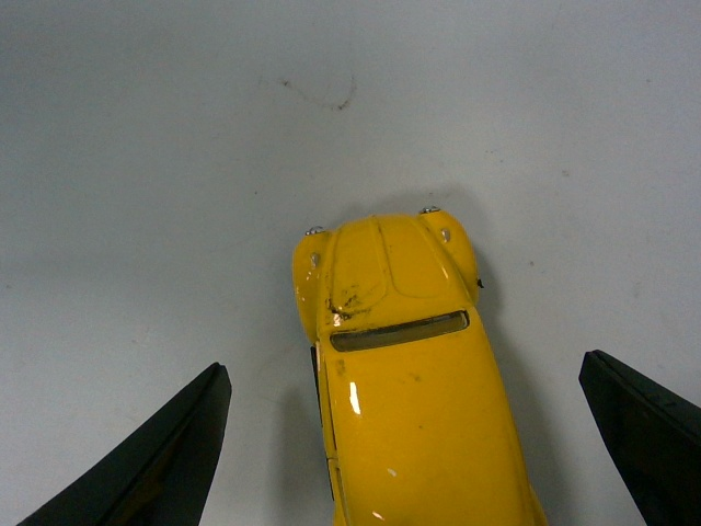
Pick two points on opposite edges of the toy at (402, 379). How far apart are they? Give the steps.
Real span ≈ 4.0 cm
Edges: (318, 394), (496, 364)
Apparent span = √((496 - 318)² + (394 - 364)²) = 181 px
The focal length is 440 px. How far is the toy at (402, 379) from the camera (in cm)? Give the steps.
Depth = focal length · real span / apparent span = 440 · 4.0 / 181 = 9.7 cm
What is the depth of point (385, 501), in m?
0.08
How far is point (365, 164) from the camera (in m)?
0.15
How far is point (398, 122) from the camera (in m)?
0.16
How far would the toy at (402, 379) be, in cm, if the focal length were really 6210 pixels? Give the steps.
Depth = focal length · real span / apparent span = 6210 · 4.0 / 181 = 137.2 cm
